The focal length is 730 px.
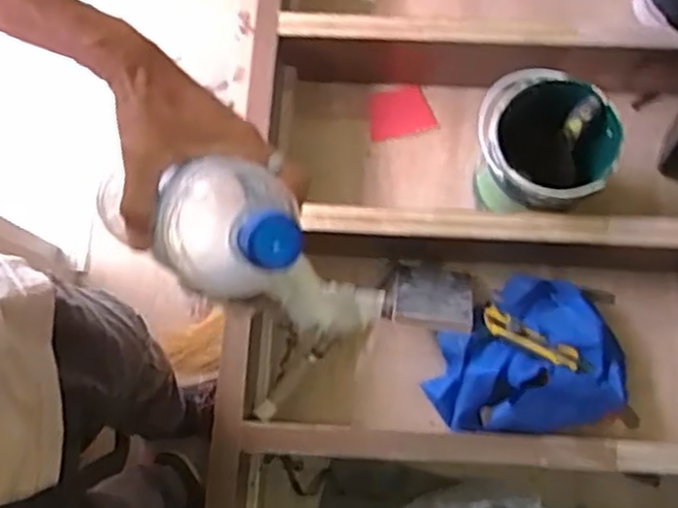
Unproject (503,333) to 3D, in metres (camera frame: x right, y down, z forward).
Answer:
(0.234, 0.112, 1.030)

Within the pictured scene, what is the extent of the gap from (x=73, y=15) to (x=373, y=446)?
657 mm

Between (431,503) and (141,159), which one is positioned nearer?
(141,159)

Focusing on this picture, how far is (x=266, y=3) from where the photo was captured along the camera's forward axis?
3.536 ft

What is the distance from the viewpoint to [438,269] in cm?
110.7

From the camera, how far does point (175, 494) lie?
3.811 feet

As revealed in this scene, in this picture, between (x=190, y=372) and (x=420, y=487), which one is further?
(x=190, y=372)

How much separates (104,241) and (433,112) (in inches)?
24.14

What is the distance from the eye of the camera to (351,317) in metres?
0.479

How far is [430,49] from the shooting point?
1088 millimetres

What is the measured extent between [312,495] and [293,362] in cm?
19.2

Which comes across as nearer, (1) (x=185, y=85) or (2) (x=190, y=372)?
(1) (x=185, y=85)

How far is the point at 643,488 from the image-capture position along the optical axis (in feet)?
3.473

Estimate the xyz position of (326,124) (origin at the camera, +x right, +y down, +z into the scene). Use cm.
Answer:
(-2.0, -21.3, 118.9)

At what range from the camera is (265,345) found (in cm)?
100.9

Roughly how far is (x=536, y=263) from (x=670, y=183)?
0.265 m

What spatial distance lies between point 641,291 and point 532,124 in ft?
1.039

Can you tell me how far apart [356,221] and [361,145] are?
0.228m

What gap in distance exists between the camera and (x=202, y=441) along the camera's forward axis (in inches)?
52.99

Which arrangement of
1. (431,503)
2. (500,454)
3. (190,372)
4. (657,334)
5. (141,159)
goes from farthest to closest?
(190,372) → (657,334) → (431,503) → (500,454) → (141,159)

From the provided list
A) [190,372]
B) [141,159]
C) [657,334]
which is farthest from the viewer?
[190,372]

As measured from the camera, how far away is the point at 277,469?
1.072 meters

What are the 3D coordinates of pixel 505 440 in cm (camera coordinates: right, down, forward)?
(20.7, 23.1, 90.0)
